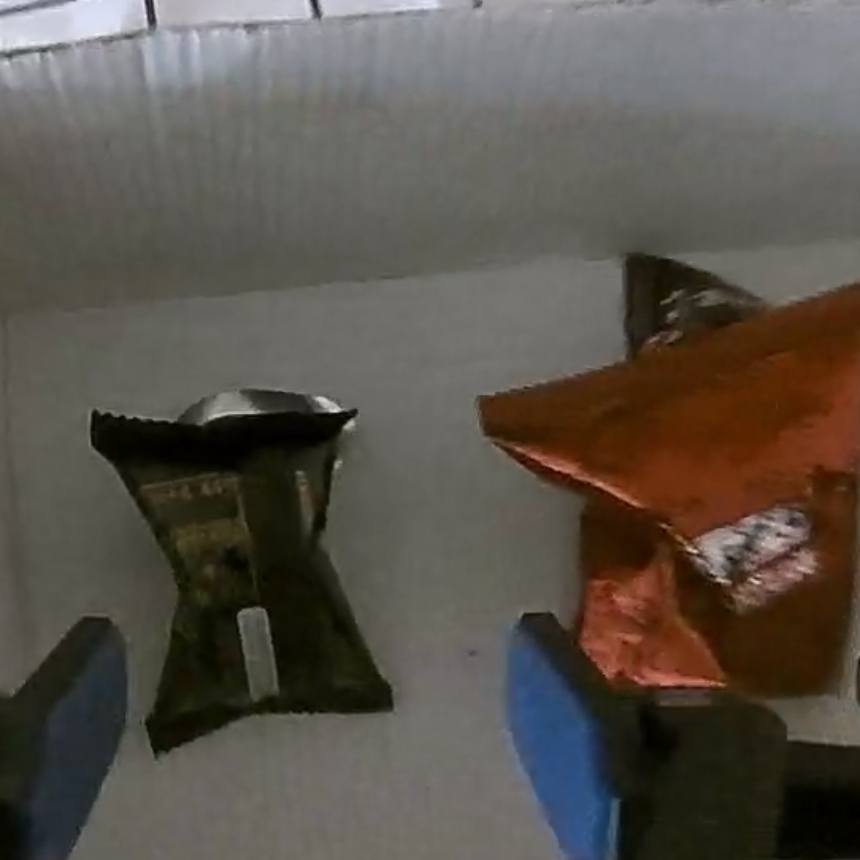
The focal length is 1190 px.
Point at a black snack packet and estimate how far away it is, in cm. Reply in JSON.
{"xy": [229, 489], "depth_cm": 24.8}
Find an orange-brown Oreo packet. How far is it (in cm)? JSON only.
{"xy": [722, 453], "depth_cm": 23.0}
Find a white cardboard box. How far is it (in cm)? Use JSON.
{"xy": [395, 216], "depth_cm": 26.7}
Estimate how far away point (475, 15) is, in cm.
20.4
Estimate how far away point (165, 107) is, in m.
0.216
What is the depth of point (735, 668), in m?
0.232
